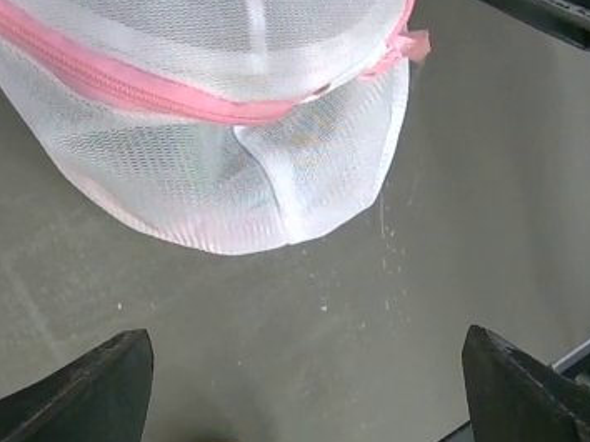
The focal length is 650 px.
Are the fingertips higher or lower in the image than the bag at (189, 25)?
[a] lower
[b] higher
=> [a] lower
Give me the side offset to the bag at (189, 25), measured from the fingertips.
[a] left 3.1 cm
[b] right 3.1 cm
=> [a] left 3.1 cm
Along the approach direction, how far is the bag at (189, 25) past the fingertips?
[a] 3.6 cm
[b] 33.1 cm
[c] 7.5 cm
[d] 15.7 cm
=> [c] 7.5 cm
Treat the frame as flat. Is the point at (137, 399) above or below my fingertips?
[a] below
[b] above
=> [a] below
